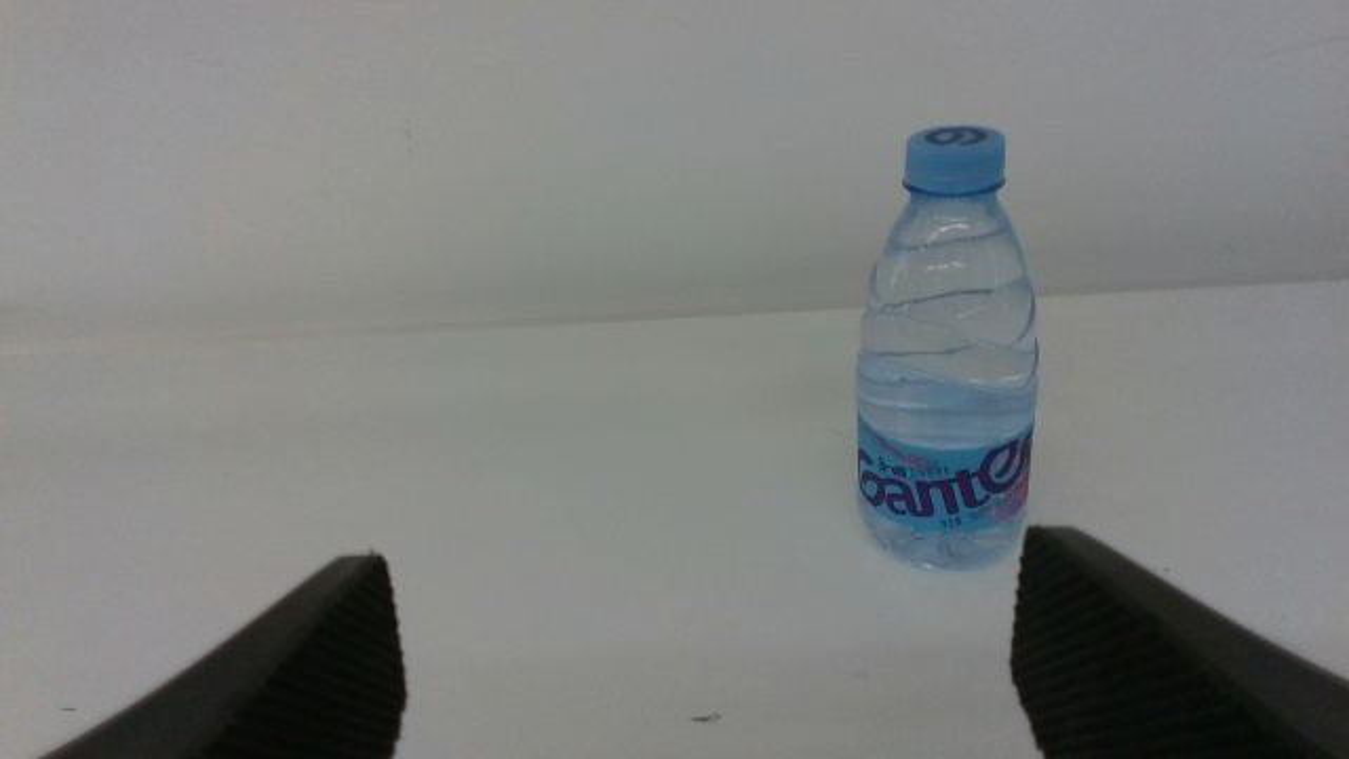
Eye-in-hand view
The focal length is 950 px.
To push the blue cap at (958, 154) off the farther of the photo's left and right edges, which side of it do I poke, left or right?
right
Which would take fewer copies to span the length of a table: the bottle at (949, 357) or the blue cap at (958, 154)?
the bottle
